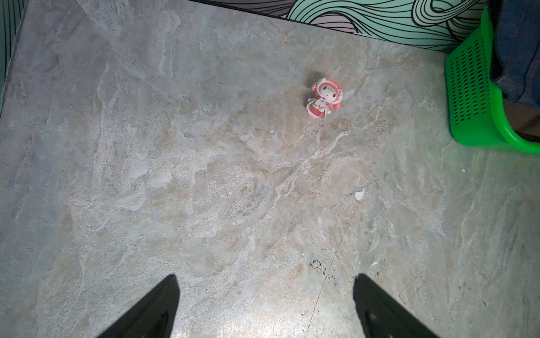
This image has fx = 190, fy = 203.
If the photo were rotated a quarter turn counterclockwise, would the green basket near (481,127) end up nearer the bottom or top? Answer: top
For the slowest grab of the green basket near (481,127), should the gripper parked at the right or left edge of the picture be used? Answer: left
